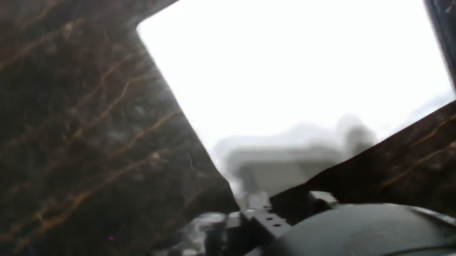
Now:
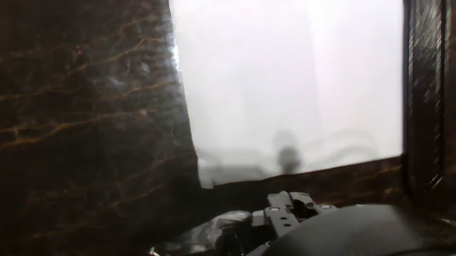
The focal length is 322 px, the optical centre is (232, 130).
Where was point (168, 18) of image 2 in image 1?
[144, 51]
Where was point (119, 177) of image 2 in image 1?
[155, 228]
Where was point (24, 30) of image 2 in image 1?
[10, 117]
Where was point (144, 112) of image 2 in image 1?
[156, 154]
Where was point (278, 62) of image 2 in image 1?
[277, 52]
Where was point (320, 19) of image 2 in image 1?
out of view
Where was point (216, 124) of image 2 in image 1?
[233, 141]
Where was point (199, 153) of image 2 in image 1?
[227, 177]
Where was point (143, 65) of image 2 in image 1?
[137, 108]
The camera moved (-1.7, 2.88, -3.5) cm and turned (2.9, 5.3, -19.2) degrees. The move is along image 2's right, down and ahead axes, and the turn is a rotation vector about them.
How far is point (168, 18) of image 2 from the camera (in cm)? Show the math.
In image 1: (144, 51)
Lens distortion: small
Corrected for the turn = (144, 51) rotated by (-2.9, -5.3, 19.2) degrees = (142, 36)
Shift in x = 142 - 168 = -26 px
Pixels from centre = 142 - 232 = -90 px
Depth = (focal length * move right - pixels from centre * move ahead) / shift = (322 * (-1.7) - (-90) * (-3.5)) / (-26) = (-547.4 - 315) / (-26) = -862.4 / (-26) = 33.2 cm
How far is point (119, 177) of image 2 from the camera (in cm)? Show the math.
In image 1: (155, 228)
Lens distortion: small
Corrected for the turn = (155, 228) rotated by (-2.9, -5.3, 19.2) degrees = (89, 212)
Shift in y = 212 - 177 = 35 px
Pixels from centre = 212 - 130 = 82 px
Depth = (focal length * move down - pixels from centre * move ahead) / shift = (322 * 2.88 - 82 * (-3.5)) / 35 = (927.36 - (-287)) / 35 = 1214.36 / 35 = 34.7 cm
